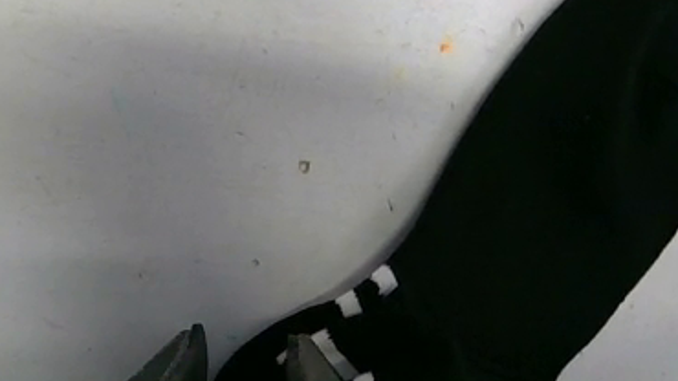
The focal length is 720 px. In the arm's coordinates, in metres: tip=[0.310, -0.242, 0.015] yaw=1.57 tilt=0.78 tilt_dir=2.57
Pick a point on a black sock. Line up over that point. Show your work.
Black sock: at (592, 147)
Where the gripper would land: (227, 337)
Offset right in the image ≈ 0.096 m
Offset up in the image ≈ 0.039 m
Image right, in the arm's axes = (cos(yaw), sin(yaw)) = (cos(1.57), sin(1.57)) = (0.001, 1.000)
Image up, in the arm's axes = (-sin(yaw), cos(yaw)) = (-1.000, 0.001)
Move = offset right × image right + offset up × image up = 0.096 × (0.001, 1.000) + 0.039 × (-1.000, 0.001) = (-0.039, 0.096) m
Target = tip + move = (0.310, -0.242) + (-0.039, 0.096) = (0.271, -0.146) m
Length of the move = √((-0.039)² + 0.096²) = 0.104 m
Lined up before moving (within 0.02 m)? 0.104 ≥ 0.02, so no
